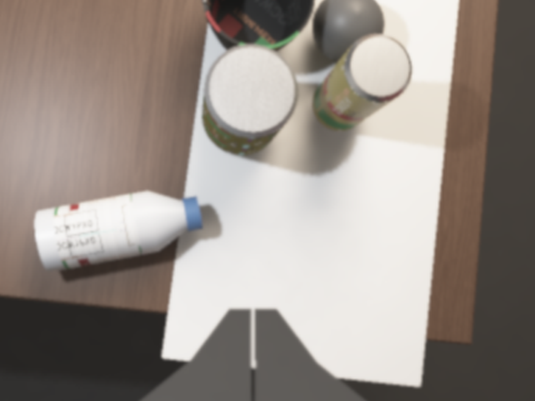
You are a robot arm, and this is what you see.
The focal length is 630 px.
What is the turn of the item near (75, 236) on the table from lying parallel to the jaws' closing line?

Roughly 11°

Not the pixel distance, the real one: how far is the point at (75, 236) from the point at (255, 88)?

Roughly 191 millimetres

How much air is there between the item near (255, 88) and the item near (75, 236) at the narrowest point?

Roughly 50 millimetres

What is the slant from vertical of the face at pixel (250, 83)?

Roughly 90°

